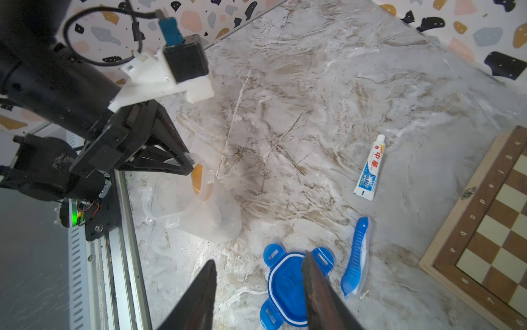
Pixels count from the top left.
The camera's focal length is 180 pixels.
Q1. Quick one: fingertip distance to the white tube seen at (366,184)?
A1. about 269 mm

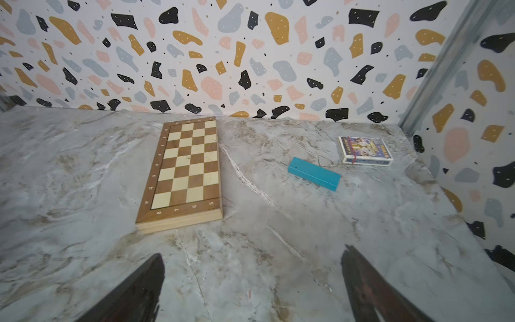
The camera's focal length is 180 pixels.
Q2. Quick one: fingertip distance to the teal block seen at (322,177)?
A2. about 255 mm

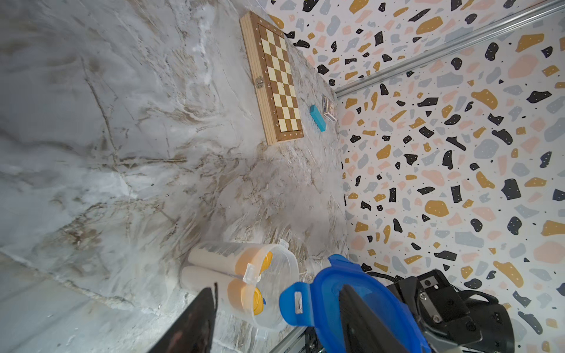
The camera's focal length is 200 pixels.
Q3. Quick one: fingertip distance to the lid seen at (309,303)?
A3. about 63 mm

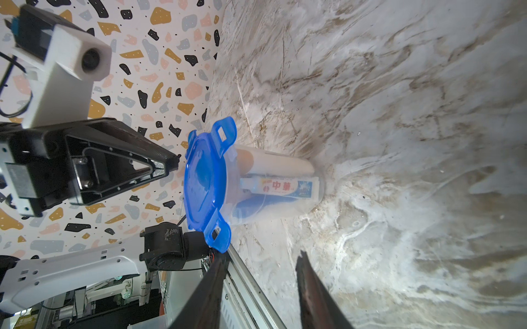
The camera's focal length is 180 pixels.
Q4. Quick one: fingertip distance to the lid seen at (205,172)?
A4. about 90 mm

